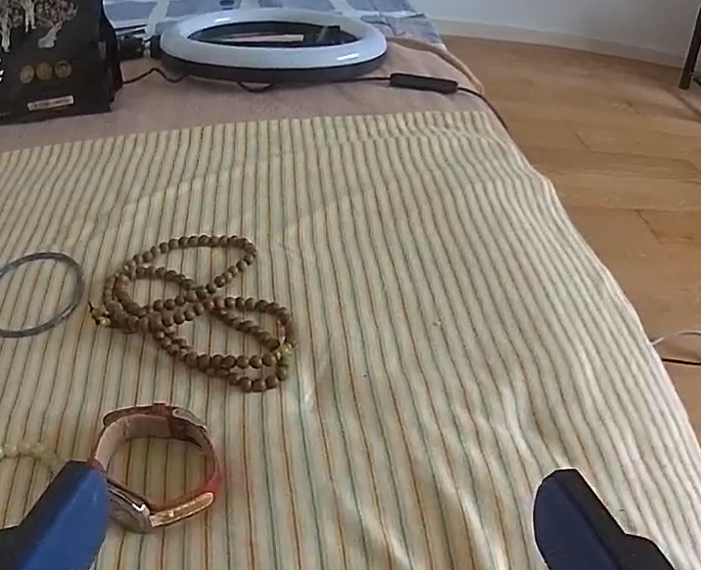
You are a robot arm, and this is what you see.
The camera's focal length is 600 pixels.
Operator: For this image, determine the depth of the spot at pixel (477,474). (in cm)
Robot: 26.0 cm
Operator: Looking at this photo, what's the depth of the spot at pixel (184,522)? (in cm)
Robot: 23.6 cm
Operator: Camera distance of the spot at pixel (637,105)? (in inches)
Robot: 59.7 in
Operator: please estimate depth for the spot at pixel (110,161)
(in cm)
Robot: 44.5 cm
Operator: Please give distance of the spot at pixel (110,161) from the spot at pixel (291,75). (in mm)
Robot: 201 mm
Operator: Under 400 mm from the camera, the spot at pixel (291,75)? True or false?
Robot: false
